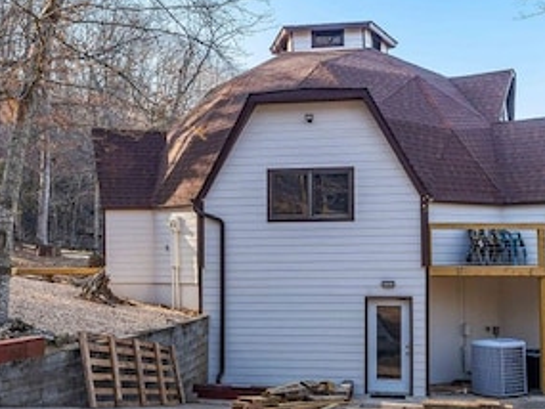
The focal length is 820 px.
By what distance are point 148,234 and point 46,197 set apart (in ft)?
61.8

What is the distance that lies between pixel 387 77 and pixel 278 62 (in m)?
3.24

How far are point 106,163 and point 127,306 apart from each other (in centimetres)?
380

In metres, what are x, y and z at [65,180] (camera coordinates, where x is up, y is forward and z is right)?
(1.31, 45.59, -11.44)

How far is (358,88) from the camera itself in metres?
15.7

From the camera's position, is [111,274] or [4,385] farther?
[111,274]

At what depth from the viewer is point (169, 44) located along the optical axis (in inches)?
594

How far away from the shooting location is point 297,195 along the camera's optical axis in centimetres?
1609

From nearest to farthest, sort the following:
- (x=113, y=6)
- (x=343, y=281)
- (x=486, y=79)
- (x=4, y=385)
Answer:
(x=4, y=385)
(x=113, y=6)
(x=343, y=281)
(x=486, y=79)

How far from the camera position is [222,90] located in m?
20.1

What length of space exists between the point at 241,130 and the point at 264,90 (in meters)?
1.55

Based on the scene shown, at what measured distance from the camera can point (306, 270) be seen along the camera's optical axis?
15.9 meters

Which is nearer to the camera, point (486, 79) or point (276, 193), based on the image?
point (276, 193)

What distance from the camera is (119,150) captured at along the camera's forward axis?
19.2 metres

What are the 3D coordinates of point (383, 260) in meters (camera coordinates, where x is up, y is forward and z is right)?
(-1.08, 15.64, 2.11)

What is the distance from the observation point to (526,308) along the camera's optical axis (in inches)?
667

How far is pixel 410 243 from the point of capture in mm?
15555

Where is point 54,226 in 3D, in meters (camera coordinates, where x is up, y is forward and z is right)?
(-1.27, 47.32, -12.56)

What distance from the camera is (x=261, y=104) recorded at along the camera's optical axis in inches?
633

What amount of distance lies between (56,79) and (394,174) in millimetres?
6451

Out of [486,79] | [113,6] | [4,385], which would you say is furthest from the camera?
[486,79]

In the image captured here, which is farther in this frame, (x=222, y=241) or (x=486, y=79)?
(x=486, y=79)

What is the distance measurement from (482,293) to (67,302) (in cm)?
834
